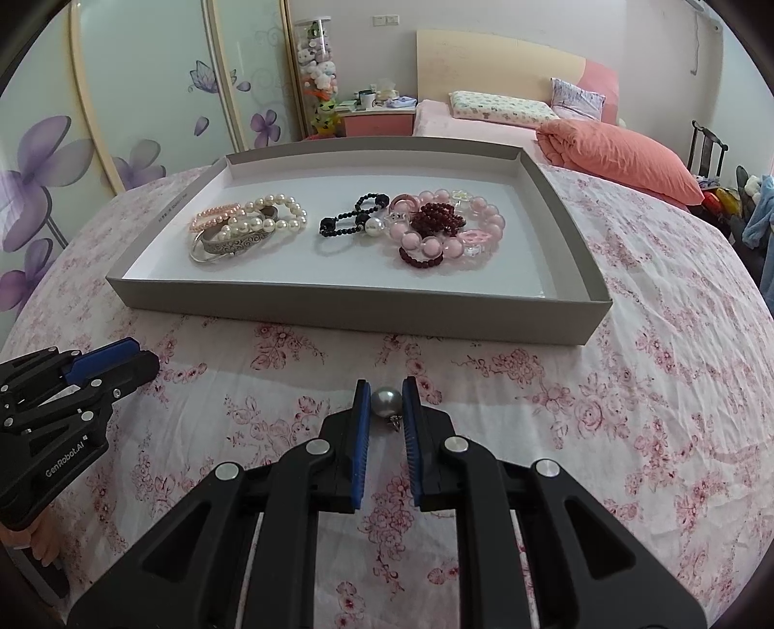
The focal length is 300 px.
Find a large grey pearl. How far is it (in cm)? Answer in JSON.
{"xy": [385, 400], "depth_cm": 11.8}
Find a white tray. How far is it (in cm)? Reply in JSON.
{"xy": [541, 289], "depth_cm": 16.2}
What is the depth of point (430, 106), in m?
1.522
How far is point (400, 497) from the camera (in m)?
0.100
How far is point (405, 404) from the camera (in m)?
0.103
